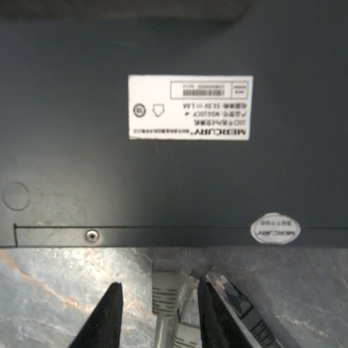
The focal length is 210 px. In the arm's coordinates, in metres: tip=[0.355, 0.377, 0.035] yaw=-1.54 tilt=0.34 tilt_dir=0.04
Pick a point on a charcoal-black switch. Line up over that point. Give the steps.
Charcoal-black switch: at (181, 175)
Going straight down, the gripper lands at: (157, 268)
Offset right in the picture ≈ 0.010 m
Offset up in the picture ≈ 0.051 m
Picture right, in the arm's axes = (cos(yaw), sin(yaw)) = (cos(-1.54), sin(-1.54)) = (0.031, -1.000)
Picture up, in the arm's axes = (-sin(yaw), cos(yaw)) = (1.000, 0.031)
Move = offset right × picture right + offset up × picture up = 0.010 × (0.031, -1.000) + 0.051 × (1.000, 0.031) = (0.051, -0.008) m
Goal = tip + move = (0.355, 0.377) + (0.051, -0.008) = (0.406, 0.369) m
Length of the move = √(0.051² + (-0.008)²) = 0.052 m
Lined up to begin with (within 0.02 m)? 0.052 ≥ 0.02, so no
